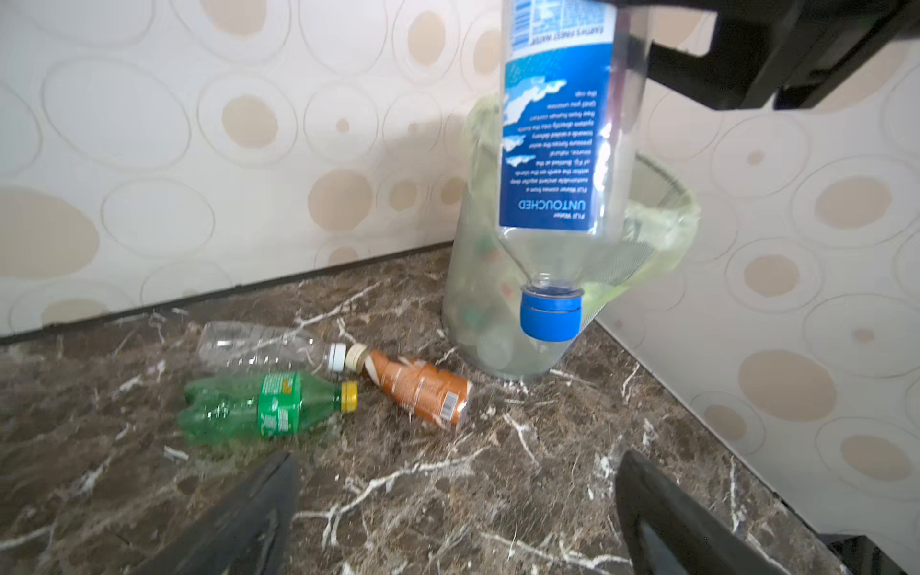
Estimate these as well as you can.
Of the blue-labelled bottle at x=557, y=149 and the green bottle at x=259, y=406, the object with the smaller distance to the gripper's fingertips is the blue-labelled bottle.
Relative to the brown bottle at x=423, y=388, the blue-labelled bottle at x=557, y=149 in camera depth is closer.
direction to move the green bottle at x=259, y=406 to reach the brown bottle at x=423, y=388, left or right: right
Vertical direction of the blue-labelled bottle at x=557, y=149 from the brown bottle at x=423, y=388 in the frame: up
